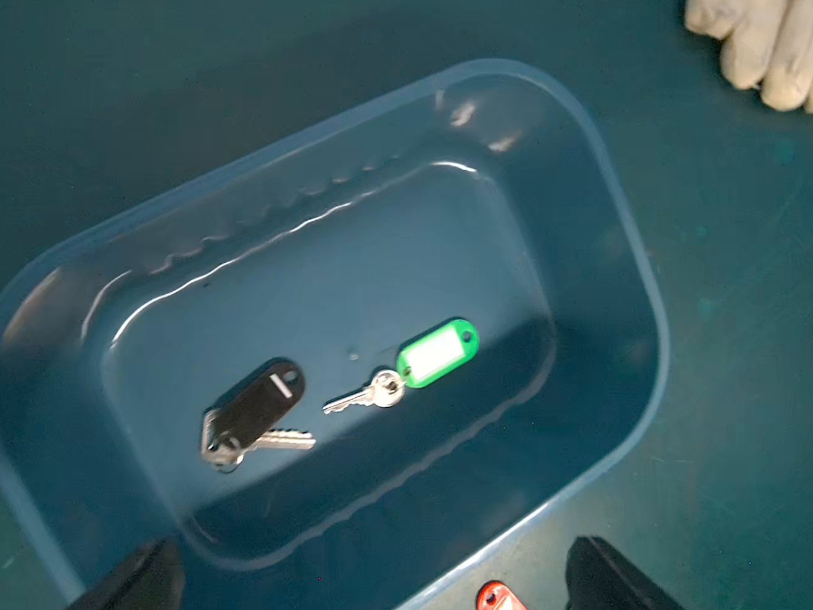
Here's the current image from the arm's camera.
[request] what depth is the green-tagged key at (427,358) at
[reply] About 21.9cm.
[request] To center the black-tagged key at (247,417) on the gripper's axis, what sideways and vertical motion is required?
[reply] The sideways and vertical offset from the gripper's axis to the black-tagged key at (247,417) is 6.2cm left and 5.0cm down.
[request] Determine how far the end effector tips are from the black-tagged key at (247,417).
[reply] I'd put it at 12.2cm.
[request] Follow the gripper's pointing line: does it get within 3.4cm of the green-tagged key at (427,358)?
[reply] no
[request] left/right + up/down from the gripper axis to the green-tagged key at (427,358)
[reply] It's 2.8cm right and 3.7cm down in the gripper's frame.
